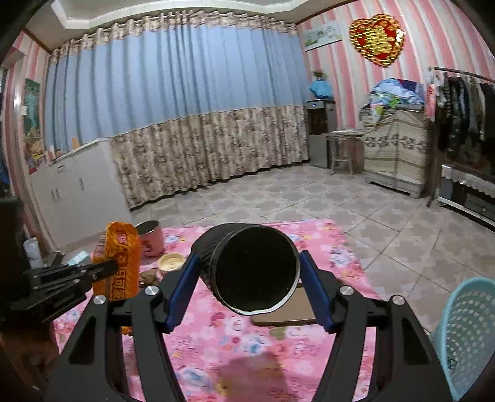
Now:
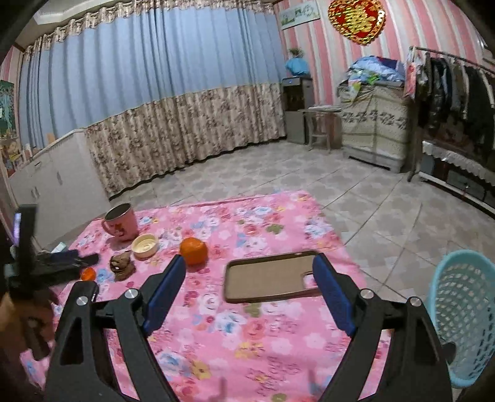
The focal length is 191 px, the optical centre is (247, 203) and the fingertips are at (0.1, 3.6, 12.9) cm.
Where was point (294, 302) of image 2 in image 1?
[317, 328]
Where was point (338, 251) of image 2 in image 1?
[360, 280]
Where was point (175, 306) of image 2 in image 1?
[201, 326]
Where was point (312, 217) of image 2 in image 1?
[337, 246]
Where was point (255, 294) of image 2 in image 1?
[281, 318]
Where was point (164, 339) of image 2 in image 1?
[188, 356]
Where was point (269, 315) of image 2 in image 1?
[293, 338]
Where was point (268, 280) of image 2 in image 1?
[293, 305]
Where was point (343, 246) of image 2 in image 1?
[364, 274]
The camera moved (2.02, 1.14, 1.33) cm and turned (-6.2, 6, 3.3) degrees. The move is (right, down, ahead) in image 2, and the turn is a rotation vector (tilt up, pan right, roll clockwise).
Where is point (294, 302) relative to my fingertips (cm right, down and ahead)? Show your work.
Match in image 1: (317, 328)
Lens distortion: too large to triangulate
Estimated depth ≈ 21.2 cm
Right of the camera ≈ 5.9 cm
Down from the camera ≈ 12.6 cm
From the fingertips = (right, down, depth) − fingertips = (5.9, 12.6, 21.2) − (0.1, 3.6, 12.9) = (5.8, 9.0, 8.3) cm
Between the fingers? no
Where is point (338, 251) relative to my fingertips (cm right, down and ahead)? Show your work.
Match in image 1: (360, 280)
Lens distortion: too large to triangulate
Estimated depth ≈ 27.3 cm
Right of the camera ≈ 14.4 cm
Down from the camera ≈ 7.7 cm
From the fingertips = (right, down, depth) − fingertips = (14.4, 7.7, 27.3) − (0.1, 3.6, 12.9) = (14.3, 4.1, 14.4) cm
Between the fingers? no
